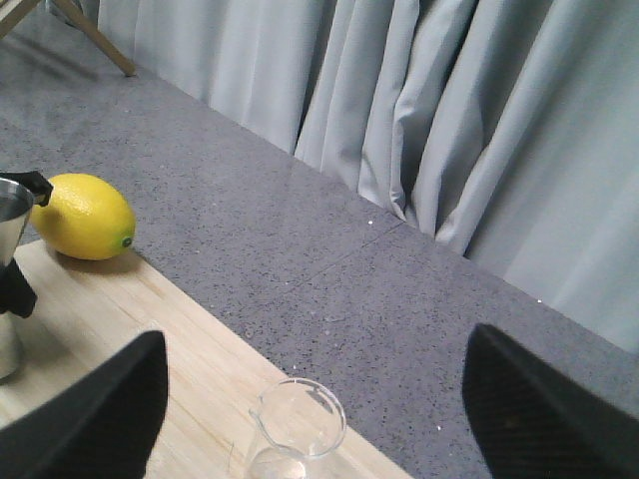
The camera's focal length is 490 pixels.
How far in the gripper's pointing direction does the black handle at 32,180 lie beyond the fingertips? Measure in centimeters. Still 21.8 centimeters.
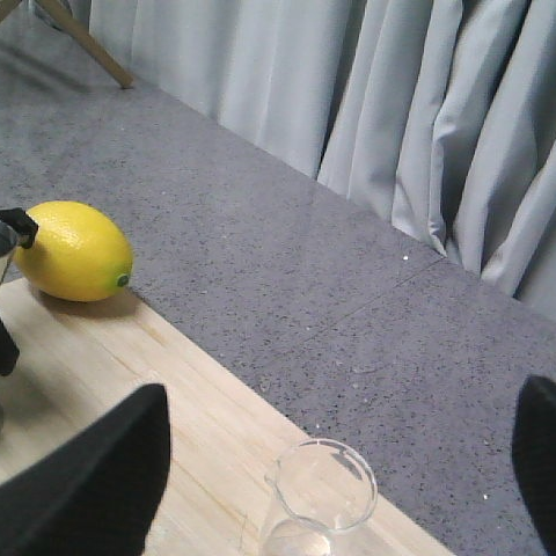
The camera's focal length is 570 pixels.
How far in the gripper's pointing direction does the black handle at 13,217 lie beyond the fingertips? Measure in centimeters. Still 20.5 centimeters.
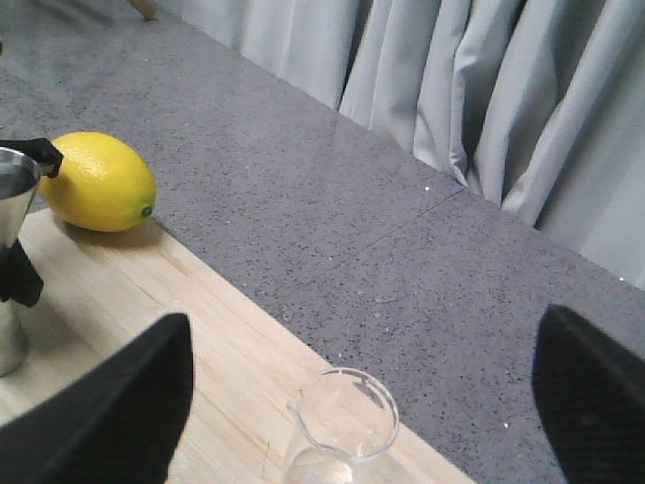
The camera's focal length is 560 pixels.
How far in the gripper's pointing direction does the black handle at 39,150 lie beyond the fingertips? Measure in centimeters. Still 21.5 centimeters.
